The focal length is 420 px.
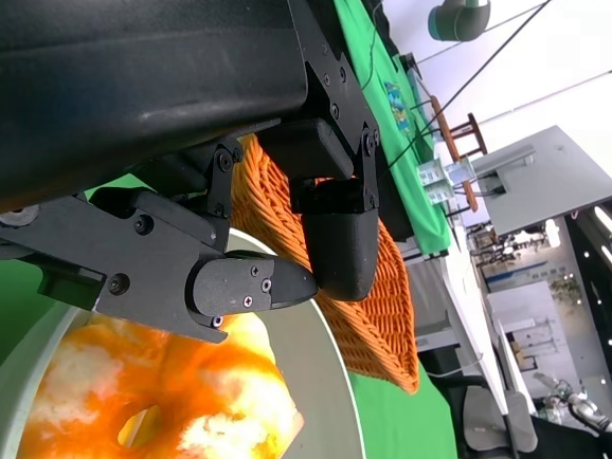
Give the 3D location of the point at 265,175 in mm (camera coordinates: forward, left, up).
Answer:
(270, 26, 36)

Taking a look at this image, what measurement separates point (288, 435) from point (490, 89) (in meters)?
2.095

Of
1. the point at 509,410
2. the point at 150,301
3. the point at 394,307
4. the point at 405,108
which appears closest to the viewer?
the point at 150,301

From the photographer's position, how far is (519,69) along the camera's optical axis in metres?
1.844

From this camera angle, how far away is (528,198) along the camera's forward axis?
1321mm

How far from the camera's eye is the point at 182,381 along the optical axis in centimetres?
16.6

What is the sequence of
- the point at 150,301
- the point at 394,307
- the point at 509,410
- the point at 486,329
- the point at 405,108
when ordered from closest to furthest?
1. the point at 150,301
2. the point at 394,307
3. the point at 405,108
4. the point at 486,329
5. the point at 509,410

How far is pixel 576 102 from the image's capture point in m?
1.909

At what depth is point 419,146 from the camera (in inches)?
43.04

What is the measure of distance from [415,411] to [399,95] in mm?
712

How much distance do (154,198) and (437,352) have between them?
4.497ft

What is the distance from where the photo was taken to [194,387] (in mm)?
164

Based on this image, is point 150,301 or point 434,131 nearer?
point 150,301

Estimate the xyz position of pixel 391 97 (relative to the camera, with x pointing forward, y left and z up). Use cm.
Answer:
(95.8, -19.9, 30.9)

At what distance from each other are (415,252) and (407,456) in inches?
21.96

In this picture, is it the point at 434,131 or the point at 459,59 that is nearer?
the point at 434,131

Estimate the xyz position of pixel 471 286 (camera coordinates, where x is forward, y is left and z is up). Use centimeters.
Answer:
(150.4, -60.7, -20.7)

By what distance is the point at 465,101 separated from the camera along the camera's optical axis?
77.56 inches

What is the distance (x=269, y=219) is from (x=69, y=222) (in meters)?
0.188

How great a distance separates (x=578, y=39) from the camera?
1.724 m

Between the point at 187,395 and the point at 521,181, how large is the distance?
58.32 inches

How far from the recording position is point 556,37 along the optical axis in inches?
68.21
